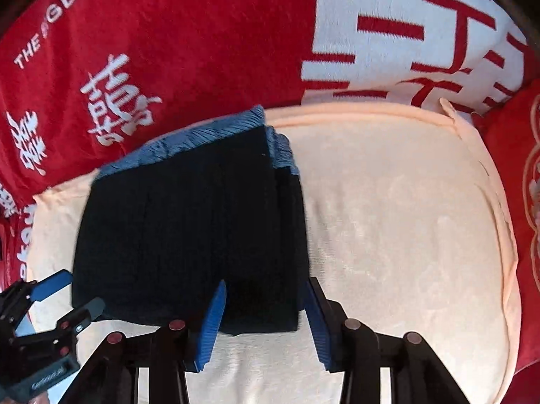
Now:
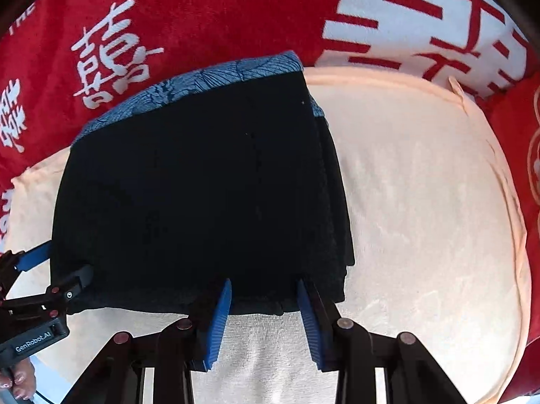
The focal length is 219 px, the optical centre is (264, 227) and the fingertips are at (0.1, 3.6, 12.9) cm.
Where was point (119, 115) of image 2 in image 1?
[129, 164]
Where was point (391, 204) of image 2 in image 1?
[361, 241]
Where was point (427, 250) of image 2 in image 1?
[395, 285]
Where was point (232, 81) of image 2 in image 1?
[211, 139]
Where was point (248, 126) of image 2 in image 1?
[222, 177]
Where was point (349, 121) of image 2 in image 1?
[327, 161]
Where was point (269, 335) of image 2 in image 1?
[246, 350]
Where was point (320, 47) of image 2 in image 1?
[300, 88]
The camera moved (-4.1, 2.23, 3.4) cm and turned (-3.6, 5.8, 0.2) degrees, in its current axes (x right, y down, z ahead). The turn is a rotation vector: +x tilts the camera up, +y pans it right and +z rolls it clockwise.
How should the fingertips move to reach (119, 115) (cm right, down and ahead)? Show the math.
Match in image 1: (129, 164)
Lens distortion: too large to triangulate
Depth by eye: about 15.1 cm
Right of the camera: about -13.5 cm
Down from the camera: about -10.5 cm
From the fingertips = (right, down, depth) - fingertips = (-13.5, -10.5, 15.1) - (0.1, 3.6, 12.9) = (-13.6, -14.1, 2.2) cm
Would the fingertips close on that exact spot? no
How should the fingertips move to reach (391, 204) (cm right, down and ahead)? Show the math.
Match in image 1: (361, 241)
Lens distortion: too large to triangulate
Depth by eye: about 17.0 cm
Right of the camera: about 11.4 cm
Down from the camera: about -2.1 cm
From the fingertips = (right, down, depth) - fingertips = (11.4, -2.1, 17.0) - (0.1, 3.6, 12.9) = (11.3, -5.7, 4.1) cm
Would the fingertips close on that exact spot? no
